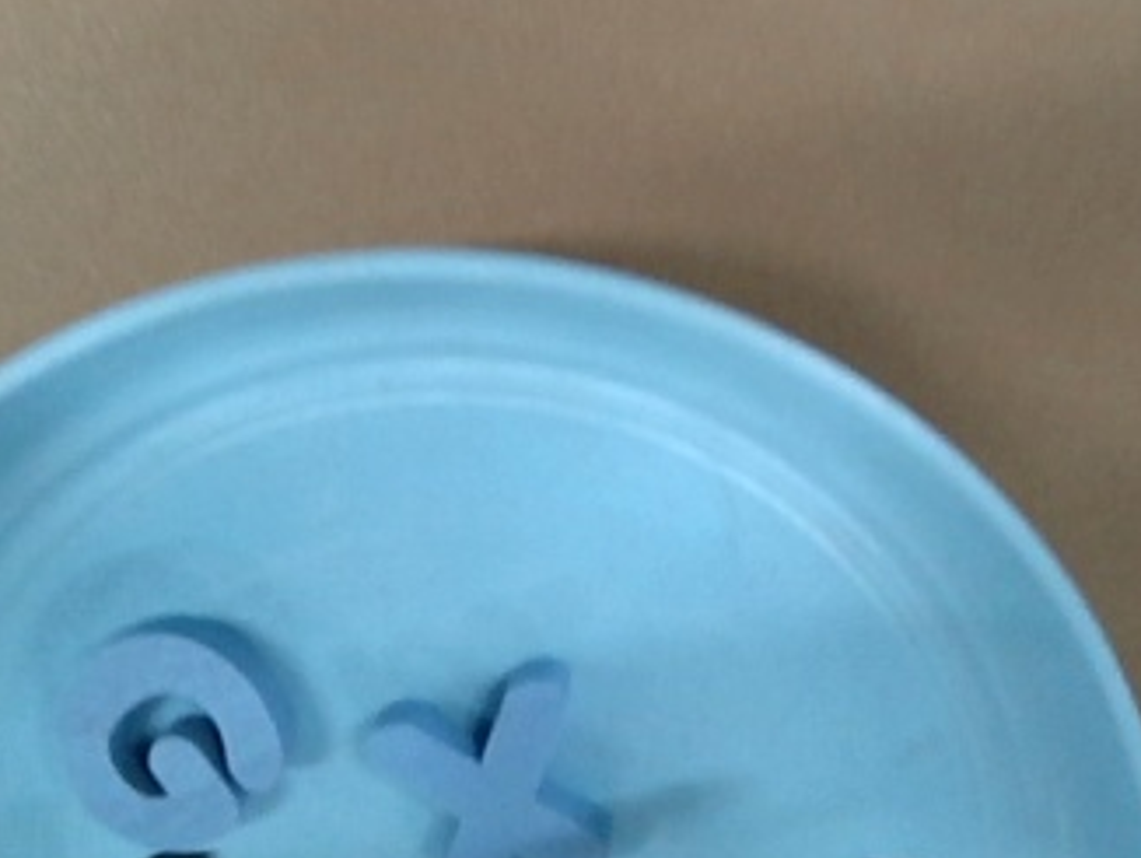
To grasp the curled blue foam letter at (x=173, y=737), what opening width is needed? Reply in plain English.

Just about 30 mm.

